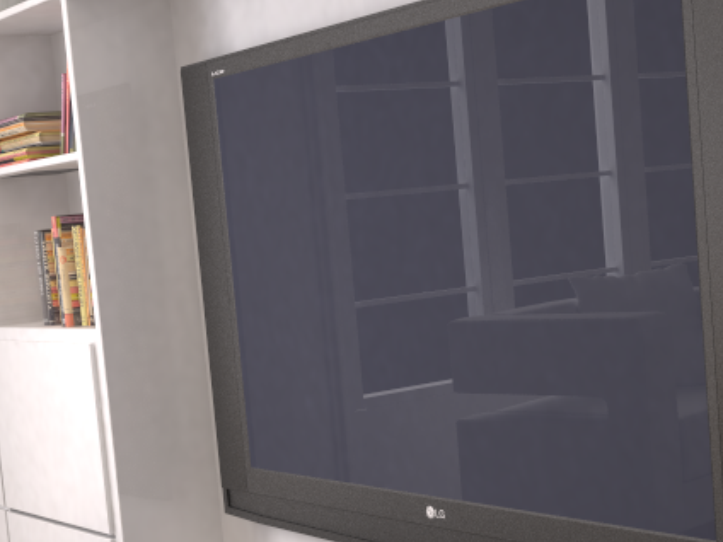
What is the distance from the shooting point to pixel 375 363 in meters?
3.06

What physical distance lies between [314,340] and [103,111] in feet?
2.73

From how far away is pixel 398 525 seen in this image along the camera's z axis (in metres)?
3.08

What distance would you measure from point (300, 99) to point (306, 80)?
0.14ft

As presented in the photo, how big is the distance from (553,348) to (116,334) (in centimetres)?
133

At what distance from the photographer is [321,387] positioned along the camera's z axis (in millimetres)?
3227

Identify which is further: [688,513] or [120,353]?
[120,353]

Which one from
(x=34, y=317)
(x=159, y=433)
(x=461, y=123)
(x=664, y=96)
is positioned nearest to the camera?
(x=664, y=96)

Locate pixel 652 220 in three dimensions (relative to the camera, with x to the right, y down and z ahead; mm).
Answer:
(458, -77, 2450)

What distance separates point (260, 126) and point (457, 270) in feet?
2.30

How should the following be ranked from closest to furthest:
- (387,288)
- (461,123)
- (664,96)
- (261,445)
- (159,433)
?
(664,96) → (461,123) → (387,288) → (261,445) → (159,433)

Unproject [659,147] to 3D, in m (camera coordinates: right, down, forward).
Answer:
(0.46, -0.19, 2.43)

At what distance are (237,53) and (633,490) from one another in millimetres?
1397

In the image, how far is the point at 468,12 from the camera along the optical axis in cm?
275

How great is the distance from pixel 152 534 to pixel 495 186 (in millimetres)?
1432

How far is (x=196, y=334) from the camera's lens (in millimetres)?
3749

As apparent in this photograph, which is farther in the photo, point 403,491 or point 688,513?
point 403,491

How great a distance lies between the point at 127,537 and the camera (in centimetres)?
362

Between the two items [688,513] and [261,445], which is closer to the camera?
[688,513]

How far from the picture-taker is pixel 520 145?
267 cm

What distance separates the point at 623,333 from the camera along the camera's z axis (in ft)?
8.27

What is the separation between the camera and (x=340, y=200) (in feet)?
10.2

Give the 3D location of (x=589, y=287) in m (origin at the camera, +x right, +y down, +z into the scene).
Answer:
(0.38, 0.03, 2.57)
